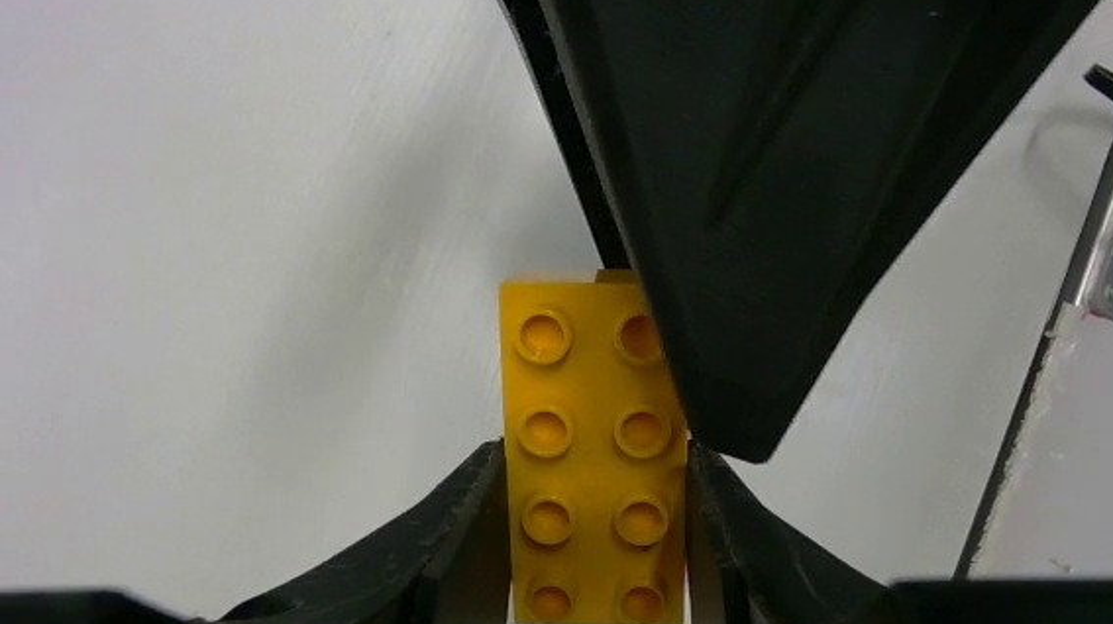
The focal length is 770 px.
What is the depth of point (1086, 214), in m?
0.381
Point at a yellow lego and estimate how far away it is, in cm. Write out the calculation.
Position in the image: (595, 422)
Edge pixels: (507, 454), (686, 446)
Span in the image = √((686 − 507)² + (454 − 446)²) = 179 px
Real span ≈ 2.9 cm
Distance = focal length × real span ÷ span in the image = 770 × 2.9 ÷ 179 = 12.5 cm
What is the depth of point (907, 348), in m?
0.369
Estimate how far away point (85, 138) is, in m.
0.338
